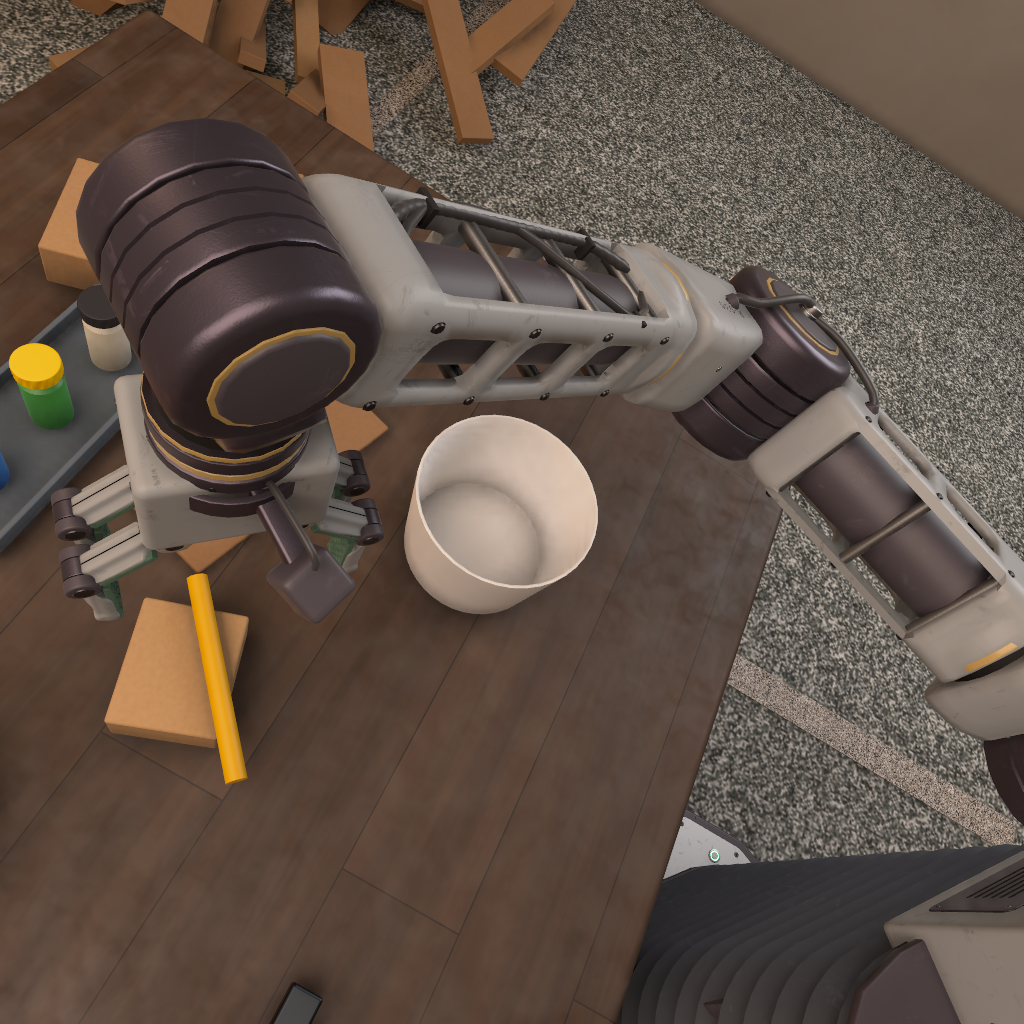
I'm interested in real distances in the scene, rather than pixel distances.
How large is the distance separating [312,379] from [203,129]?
0.077 meters

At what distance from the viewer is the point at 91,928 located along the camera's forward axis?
635mm

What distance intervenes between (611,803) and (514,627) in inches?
7.94

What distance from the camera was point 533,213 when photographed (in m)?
2.254

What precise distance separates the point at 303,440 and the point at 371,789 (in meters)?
0.514

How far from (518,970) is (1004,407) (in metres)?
2.533

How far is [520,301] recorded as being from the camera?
0.327 meters

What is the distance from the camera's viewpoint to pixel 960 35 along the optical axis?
8.957 feet

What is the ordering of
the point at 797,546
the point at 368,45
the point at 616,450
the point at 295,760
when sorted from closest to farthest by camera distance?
the point at 295,760 < the point at 616,450 < the point at 797,546 < the point at 368,45

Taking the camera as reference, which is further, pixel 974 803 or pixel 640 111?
pixel 640 111

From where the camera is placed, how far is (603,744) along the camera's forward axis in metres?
0.835

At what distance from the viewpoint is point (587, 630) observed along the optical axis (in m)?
0.884

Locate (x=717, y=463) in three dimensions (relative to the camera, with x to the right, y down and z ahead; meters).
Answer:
(0.266, -0.063, 1.045)

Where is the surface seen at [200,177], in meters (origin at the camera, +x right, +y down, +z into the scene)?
(-0.088, -0.094, 0.227)

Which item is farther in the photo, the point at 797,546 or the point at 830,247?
the point at 830,247

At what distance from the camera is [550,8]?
7.524ft

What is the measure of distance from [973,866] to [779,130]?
2670mm

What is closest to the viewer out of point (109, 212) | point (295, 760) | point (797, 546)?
point (109, 212)

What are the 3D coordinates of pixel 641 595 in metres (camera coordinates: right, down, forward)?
(0.148, 0.096, 0.924)

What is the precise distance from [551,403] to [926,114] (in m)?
2.783

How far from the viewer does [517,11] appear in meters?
2.274

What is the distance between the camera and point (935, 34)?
275.8 centimetres
